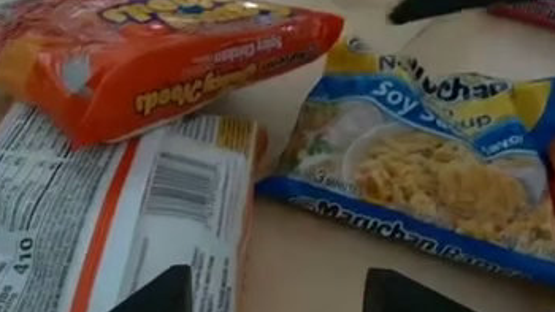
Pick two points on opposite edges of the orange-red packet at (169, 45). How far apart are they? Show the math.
Real size ≈ 14.4 cm
Edge pixels: (2, 86), (315, 11)
Apparent size = √((315 − 2)² + (86 − 11)²) = 322 px
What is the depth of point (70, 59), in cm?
19.4
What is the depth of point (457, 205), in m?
0.228
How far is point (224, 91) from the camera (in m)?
0.221
